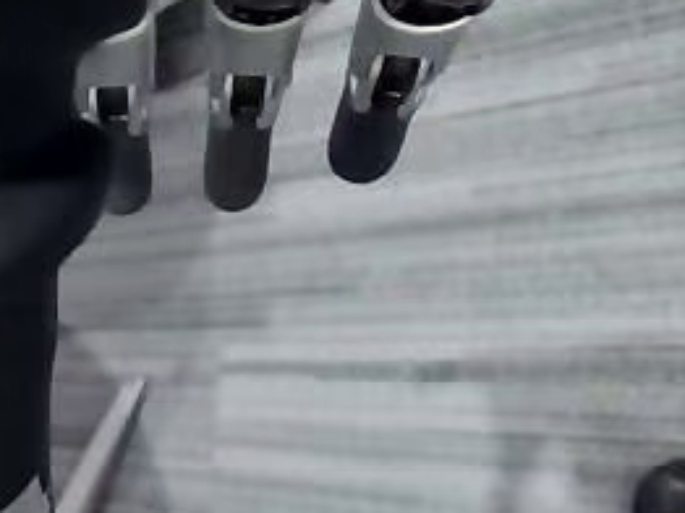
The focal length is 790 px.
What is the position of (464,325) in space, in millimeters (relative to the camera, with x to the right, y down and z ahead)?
(91, 55, 659)

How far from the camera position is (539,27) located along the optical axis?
2.291ft

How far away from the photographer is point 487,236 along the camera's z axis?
670mm

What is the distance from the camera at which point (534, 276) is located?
25.60 inches

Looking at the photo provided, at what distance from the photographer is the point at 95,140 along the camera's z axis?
2.35 inches

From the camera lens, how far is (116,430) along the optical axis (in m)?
0.744

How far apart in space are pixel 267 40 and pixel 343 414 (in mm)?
563

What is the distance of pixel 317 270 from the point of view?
2.344ft

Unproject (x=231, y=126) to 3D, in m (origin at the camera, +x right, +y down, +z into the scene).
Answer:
(-0.023, -0.027, 0.171)

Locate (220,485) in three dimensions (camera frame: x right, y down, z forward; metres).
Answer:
(-0.104, 0.206, 0.702)

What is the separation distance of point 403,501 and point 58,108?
62.6 centimetres

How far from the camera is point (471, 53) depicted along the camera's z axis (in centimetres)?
71.3

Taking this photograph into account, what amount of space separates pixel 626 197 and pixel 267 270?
0.907 ft

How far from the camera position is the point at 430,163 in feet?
2.301

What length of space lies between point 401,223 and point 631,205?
159 millimetres

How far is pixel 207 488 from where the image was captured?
2.318 ft

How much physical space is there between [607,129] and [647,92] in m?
0.033

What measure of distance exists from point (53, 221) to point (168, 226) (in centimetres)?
75.3
